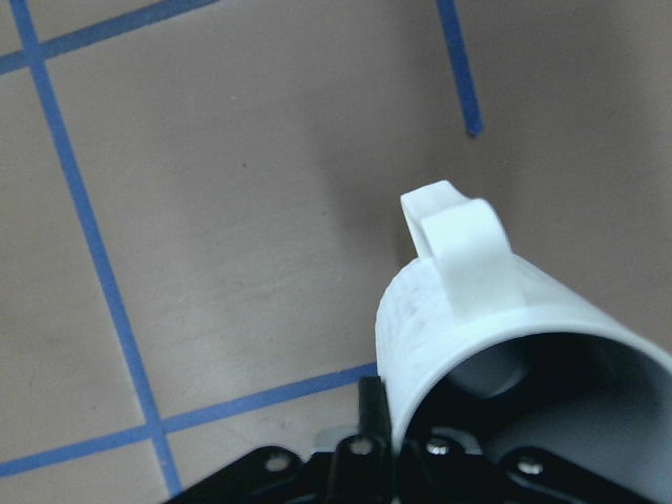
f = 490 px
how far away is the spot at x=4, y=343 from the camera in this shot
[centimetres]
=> The depth of the spot at x=4, y=343 is 32 centimeters.
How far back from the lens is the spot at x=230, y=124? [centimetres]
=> Along the camera's viewing axis, the spot at x=230, y=124 is 29 centimeters out.
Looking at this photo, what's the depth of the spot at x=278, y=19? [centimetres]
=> Seen from the camera, the spot at x=278, y=19 lies at a depth of 29 centimeters.
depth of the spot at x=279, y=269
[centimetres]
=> The camera's distance to the spot at x=279, y=269 comes out to 31 centimeters.
